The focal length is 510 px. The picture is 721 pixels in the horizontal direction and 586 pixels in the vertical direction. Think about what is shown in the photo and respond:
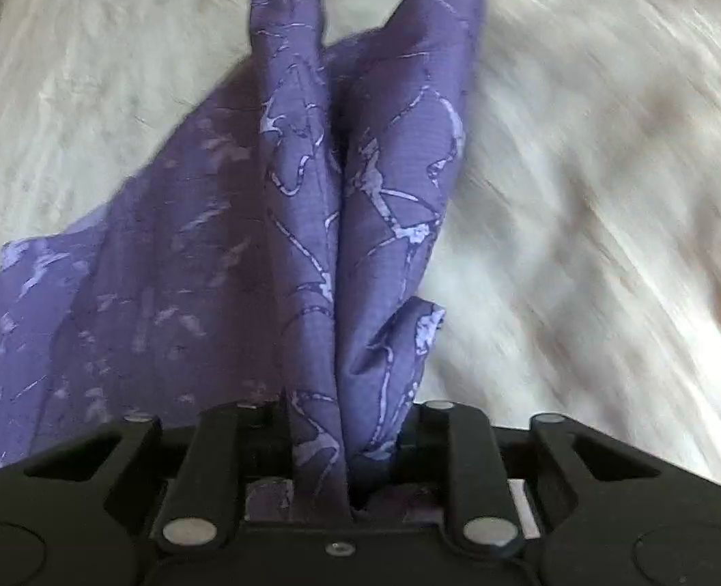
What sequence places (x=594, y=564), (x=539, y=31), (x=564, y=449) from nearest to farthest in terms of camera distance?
(x=594, y=564) < (x=564, y=449) < (x=539, y=31)

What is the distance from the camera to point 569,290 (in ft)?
0.543

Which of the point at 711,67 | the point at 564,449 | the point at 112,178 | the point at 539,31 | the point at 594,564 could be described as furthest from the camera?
the point at 112,178

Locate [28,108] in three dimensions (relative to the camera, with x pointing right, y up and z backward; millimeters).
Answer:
(-499, 275, -608)

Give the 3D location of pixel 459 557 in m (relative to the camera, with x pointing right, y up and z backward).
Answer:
(0.012, -0.031, -0.054)

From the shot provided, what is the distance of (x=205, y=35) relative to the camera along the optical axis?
0.341 metres

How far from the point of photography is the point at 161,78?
36.7cm

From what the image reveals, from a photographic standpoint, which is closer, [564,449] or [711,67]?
[564,449]

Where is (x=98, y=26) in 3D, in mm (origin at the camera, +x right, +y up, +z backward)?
(-317, 322, -495)

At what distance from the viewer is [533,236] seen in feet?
0.569

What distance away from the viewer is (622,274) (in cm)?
15.4

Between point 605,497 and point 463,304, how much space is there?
0.132m

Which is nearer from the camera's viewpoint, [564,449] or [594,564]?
[594,564]

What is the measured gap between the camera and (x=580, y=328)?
16.3 cm

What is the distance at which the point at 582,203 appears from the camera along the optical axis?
16.3 cm

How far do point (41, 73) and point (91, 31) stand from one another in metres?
0.178

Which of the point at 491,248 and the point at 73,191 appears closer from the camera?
the point at 491,248

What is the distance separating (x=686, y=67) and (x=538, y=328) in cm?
11.0

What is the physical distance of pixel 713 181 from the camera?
0.135 m

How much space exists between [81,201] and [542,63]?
0.416 meters

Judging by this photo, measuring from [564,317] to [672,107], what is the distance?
85 mm

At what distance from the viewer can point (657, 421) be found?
141 mm

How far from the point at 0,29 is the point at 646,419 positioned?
144.4 cm
